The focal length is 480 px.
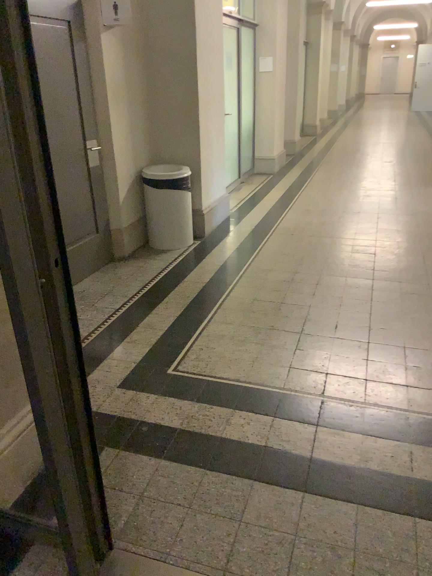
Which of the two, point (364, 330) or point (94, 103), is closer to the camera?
point (364, 330)

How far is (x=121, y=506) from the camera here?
181 cm

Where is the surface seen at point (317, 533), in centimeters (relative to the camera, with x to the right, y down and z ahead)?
(36, 89, 168)

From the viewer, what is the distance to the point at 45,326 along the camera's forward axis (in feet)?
3.71

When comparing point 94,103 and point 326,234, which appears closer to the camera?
point 94,103

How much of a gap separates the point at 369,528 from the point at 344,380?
91 centimetres

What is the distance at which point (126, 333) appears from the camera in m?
3.05

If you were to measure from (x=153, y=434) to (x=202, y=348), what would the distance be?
0.77 metres

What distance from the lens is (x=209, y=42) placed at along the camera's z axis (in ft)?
14.2

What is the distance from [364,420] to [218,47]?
146 inches

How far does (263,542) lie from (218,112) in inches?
163

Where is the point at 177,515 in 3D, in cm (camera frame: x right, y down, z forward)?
(-14, 86, 176)

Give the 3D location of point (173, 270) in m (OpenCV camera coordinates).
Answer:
(-0.36, -0.10, 4.05)

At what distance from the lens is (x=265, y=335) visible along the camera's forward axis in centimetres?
298

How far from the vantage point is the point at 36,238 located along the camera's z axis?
1.10 metres

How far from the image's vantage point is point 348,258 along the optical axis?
4.17 m

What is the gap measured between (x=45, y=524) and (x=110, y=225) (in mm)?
2786

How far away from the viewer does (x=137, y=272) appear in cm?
402

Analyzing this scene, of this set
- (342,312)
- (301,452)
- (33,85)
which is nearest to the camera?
(33,85)

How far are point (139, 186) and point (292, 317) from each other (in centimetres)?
207

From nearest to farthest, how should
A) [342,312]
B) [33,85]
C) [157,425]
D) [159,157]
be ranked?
[33,85]
[157,425]
[342,312]
[159,157]

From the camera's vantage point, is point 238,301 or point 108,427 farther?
point 238,301

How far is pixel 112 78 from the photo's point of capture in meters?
3.86
